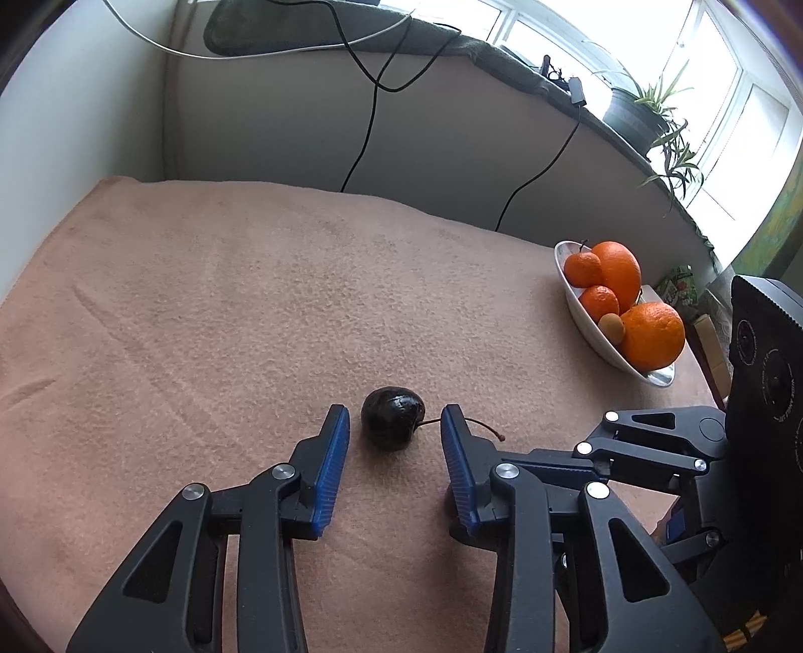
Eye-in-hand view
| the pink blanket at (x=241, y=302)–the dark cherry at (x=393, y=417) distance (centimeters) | 10.0 |
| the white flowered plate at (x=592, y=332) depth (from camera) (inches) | 8.0 |
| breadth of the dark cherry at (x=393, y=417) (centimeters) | 2.5 |
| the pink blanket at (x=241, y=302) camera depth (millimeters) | 149 |
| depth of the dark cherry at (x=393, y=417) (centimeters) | 12.1 |
